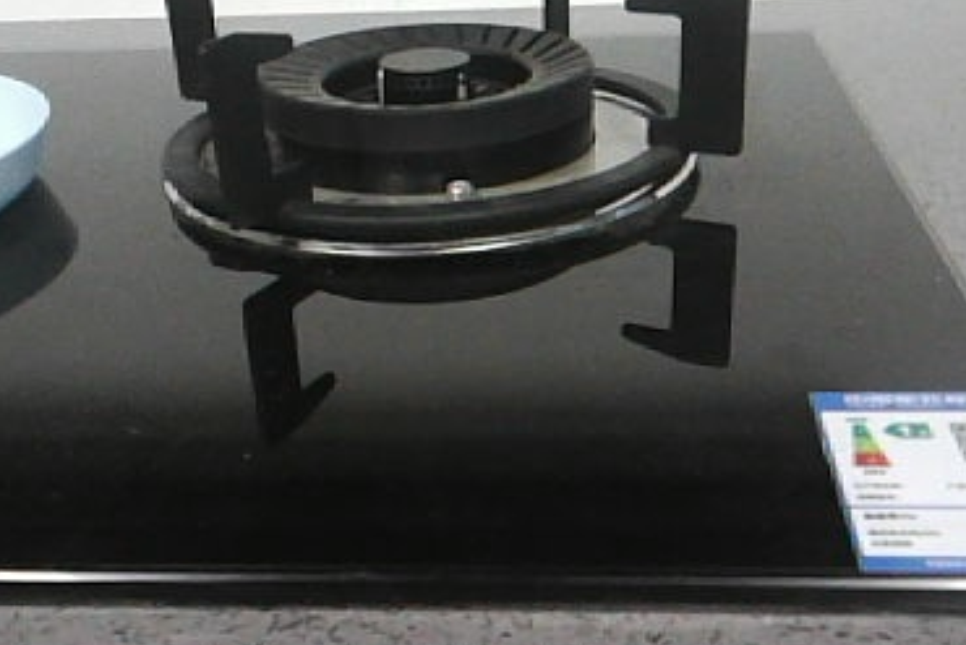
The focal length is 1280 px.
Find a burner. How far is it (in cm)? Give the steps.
Location: (424, 142)
Endpoints: (204, 112), (743, 74)
Apparent size = sqrt((743 - 204)**2 + (112 - 74)**2) = 540 px
Physical size ~ 15.4 cm
Depth = focal length * physical size / apparent size = 1280 * 15.4 / 540 = 36.5 cm
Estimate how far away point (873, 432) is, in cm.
26.7
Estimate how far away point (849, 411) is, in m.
0.275
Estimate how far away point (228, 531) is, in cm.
24.9
